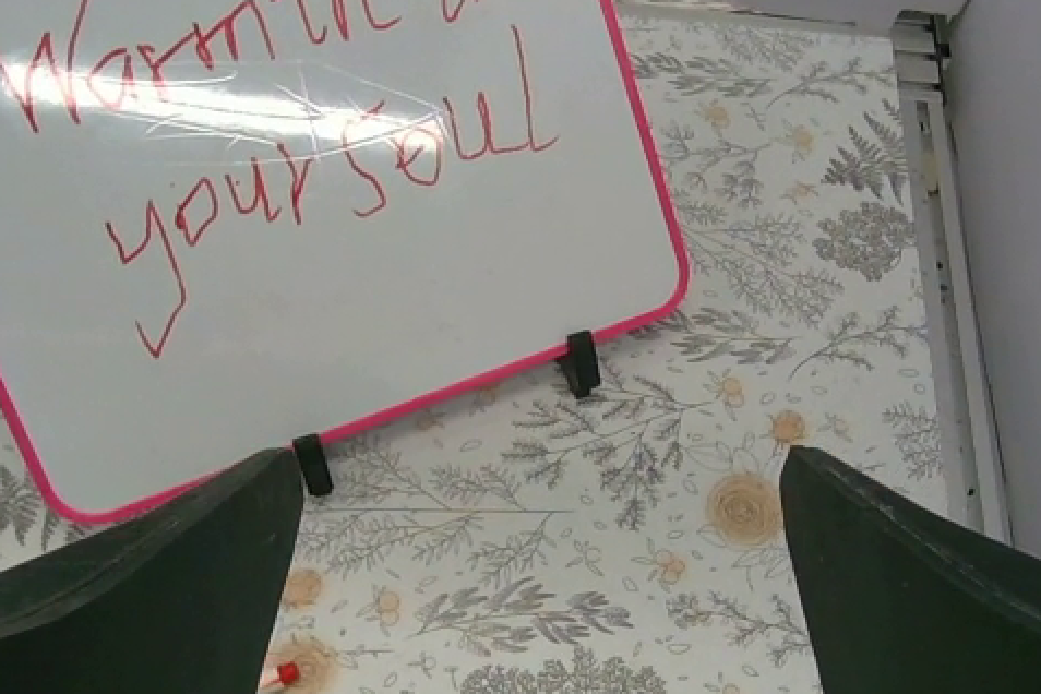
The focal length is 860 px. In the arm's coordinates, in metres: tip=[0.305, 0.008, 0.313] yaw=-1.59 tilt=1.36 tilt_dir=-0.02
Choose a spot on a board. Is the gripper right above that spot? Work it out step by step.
Board: pixel (265, 138)
Spot straight below the gripper: (529, 685)
Offset right in the image ~ -0.134 m
Offset up in the image ~ 0.234 m
Image right, in the arm's axes = (cos(yaw), sin(yaw)) = (cos(-1.59), sin(-1.59)) = (-0.019, -1.000)
Image up, in the arm's axes = (-sin(yaw), cos(yaw)) = (1.000, -0.019)
Move = offset right * image right + offset up * image up = -0.134 * (-0.019, -1.000) + 0.234 * (1.000, -0.019) = (0.237, 0.130) m
New position = tip + move = (0.305, 0.008) + (0.237, 0.130) = (0.542, 0.138) m
Distance to move = sqrt(0.237**2 + 0.130**2) = 0.270 m
Lined up (within 0.02 m)? 0.270 >= 0.02, so no
